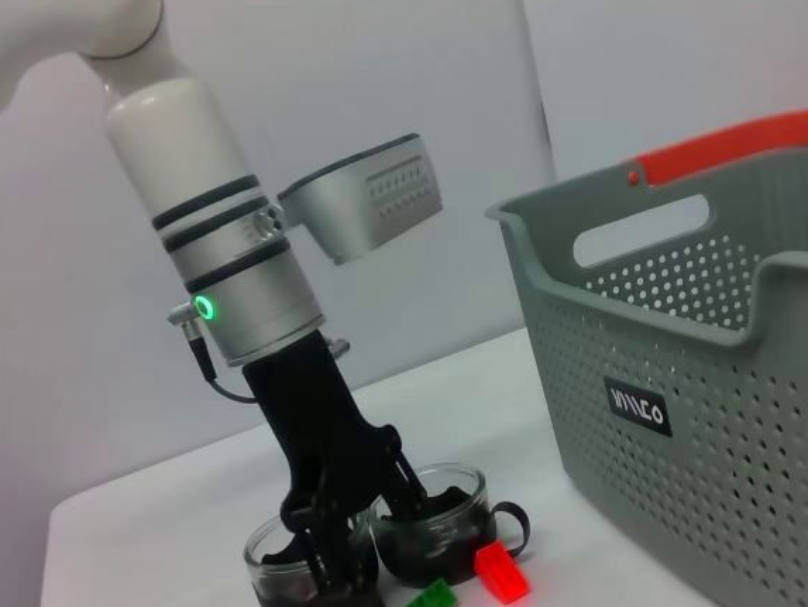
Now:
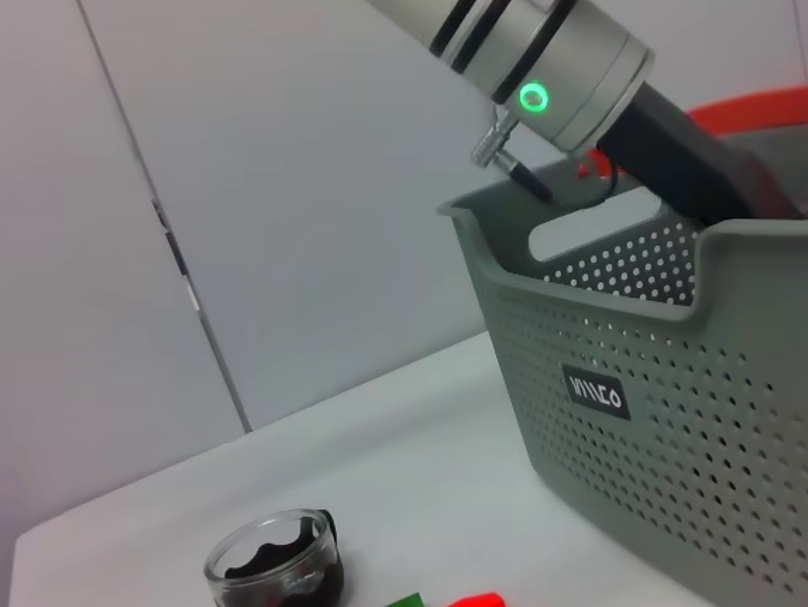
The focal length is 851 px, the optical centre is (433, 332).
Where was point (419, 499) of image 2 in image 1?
hidden
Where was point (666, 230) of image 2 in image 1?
[712, 242]
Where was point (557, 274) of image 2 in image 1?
[600, 281]
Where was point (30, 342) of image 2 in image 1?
[76, 317]
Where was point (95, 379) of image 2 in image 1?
[137, 356]
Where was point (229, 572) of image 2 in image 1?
[265, 558]
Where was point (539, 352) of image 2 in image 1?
[581, 361]
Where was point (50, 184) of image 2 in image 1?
[102, 164]
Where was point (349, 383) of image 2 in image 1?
[383, 373]
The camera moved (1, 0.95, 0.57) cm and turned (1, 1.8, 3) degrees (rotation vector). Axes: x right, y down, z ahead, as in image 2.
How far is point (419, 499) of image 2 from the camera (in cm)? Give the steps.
In image 1: hidden, so can't triangulate
Estimated depth ≈ 63.2 cm
